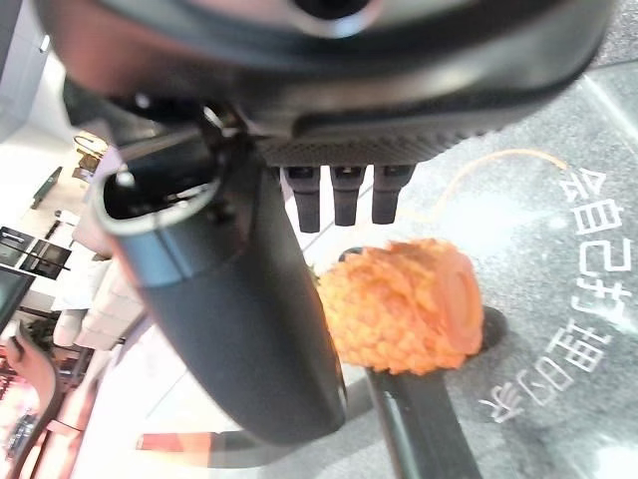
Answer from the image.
distance from camera to point (471,268) (meters): 0.15
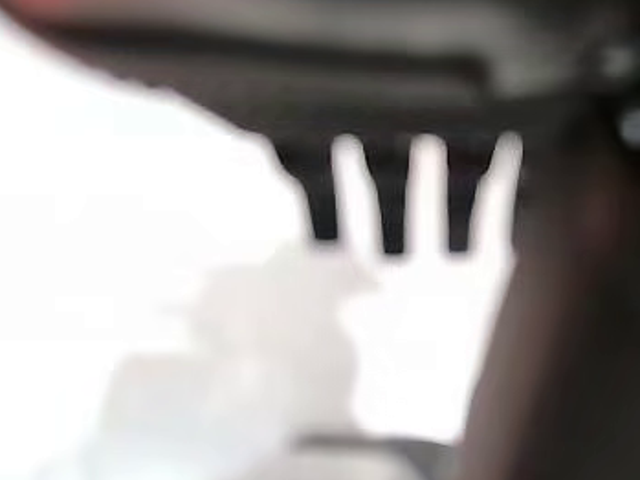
distance from camera to point (219,229) (meters): 0.58
